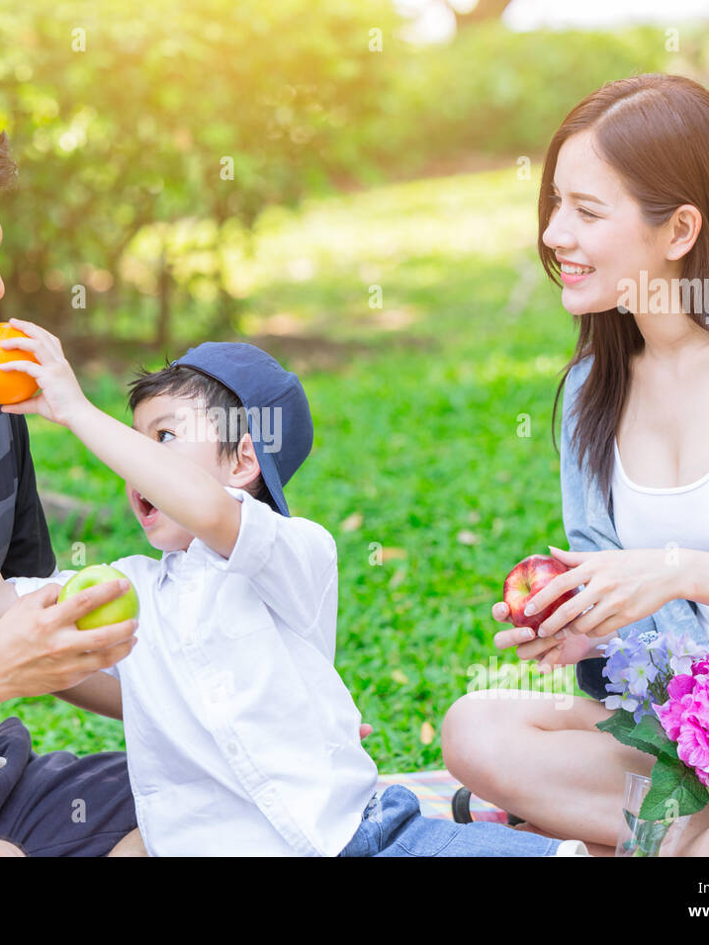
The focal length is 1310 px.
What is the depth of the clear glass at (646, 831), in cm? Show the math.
Opposite edges: (648, 776), (648, 856)
Actual span ≈ 17.7 cm
Span in the image = 856 - 776 = 80 px
Depth = focal length · actual span / span in the image = 1310 · 17.7 / 80 = 289.8 cm
